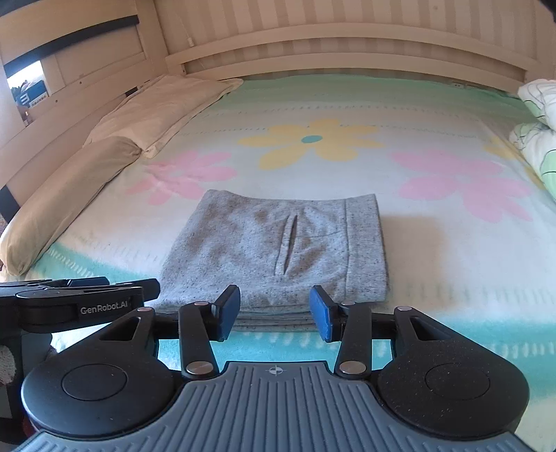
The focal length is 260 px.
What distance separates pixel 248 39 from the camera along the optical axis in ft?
3.387

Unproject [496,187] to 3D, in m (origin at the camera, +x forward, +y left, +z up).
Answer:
(0.402, -0.458, 0.098)

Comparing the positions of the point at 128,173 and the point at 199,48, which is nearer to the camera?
the point at 128,173

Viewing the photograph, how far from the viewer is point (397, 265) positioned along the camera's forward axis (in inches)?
13.24

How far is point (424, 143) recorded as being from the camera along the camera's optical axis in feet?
1.822

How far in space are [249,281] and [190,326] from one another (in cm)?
24.4

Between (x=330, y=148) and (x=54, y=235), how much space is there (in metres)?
0.761

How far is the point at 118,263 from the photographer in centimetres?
43.9

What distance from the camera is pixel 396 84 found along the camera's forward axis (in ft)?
2.959

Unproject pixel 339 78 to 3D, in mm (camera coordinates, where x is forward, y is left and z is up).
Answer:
(1023, -285, 703)

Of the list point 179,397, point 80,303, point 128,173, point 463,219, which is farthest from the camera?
point 128,173

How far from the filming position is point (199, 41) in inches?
43.57

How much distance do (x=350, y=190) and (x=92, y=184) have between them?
0.714 metres

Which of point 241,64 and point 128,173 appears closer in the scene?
point 128,173

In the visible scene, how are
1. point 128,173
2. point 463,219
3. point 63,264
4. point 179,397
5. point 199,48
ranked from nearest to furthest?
point 179,397 < point 463,219 < point 63,264 < point 128,173 < point 199,48

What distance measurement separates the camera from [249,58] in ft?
3.721

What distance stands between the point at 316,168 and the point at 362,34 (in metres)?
0.859

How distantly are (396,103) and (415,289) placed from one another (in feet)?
2.377

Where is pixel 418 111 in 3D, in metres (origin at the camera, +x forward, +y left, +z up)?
(0.701, -0.459, 0.397)

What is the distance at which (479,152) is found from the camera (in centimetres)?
49.8

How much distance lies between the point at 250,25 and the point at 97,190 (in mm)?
1045

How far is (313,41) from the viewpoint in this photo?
3.275ft

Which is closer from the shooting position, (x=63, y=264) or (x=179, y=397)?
(x=179, y=397)
